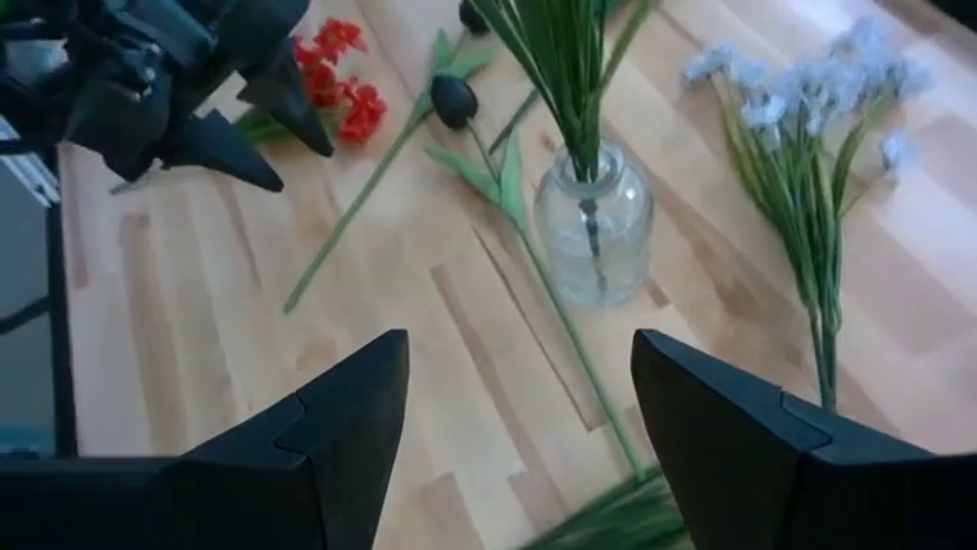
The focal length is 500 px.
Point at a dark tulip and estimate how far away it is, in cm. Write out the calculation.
Pixel: (452, 93)
Opposite edges: (435, 76), (468, 120)
Apparent size = √((468 - 435)² + (120 - 76)²) = 55 px
True size ≈ 4.4 cm
Depth = focal length × true size / apparent size = 500 × 4.4 / 55 = 40.0 cm
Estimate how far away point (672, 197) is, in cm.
34.5
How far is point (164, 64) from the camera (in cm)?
27.3
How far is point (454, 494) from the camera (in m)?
0.31
